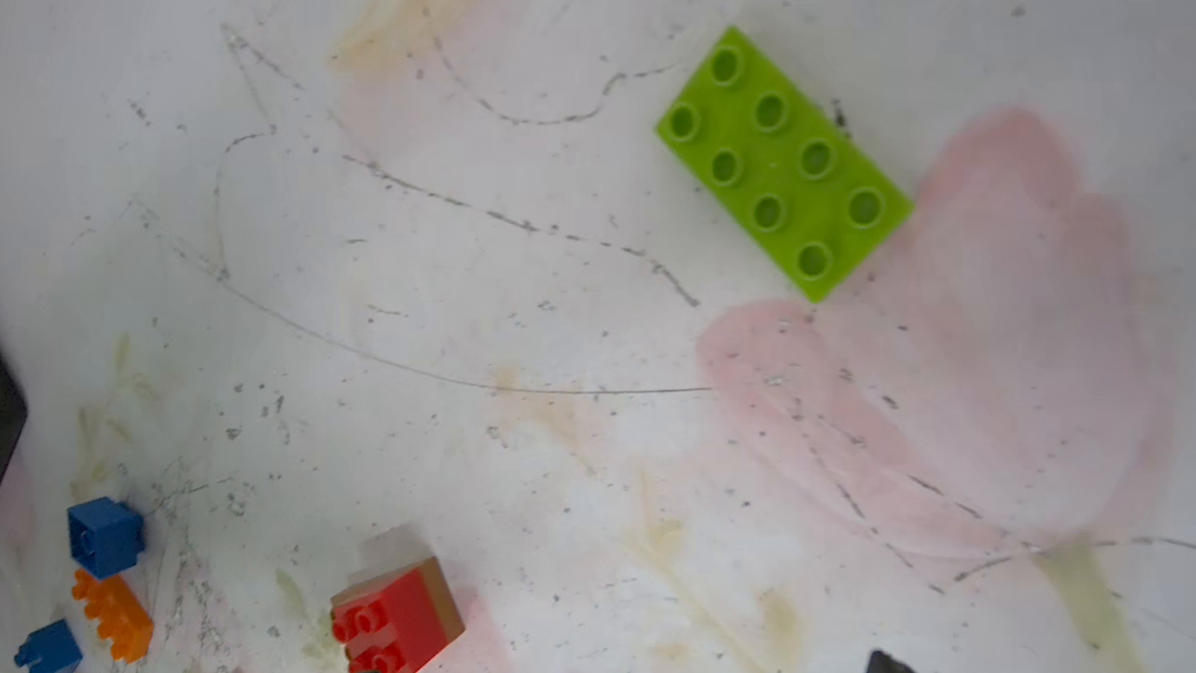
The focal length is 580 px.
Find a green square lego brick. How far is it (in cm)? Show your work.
Location: (800, 187)
Edges: (690, 80), (866, 256)
Span in pixels = sqrt((866 - 690)**2 + (256 - 80)**2) = 249 px
Actual span ~ 6.2 cm
Depth = focal length * actual span / span in pixels = 580 * 6.2 / 249 = 14.4 cm
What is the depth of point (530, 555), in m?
0.219
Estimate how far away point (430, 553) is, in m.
0.243
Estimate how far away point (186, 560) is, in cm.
33.2
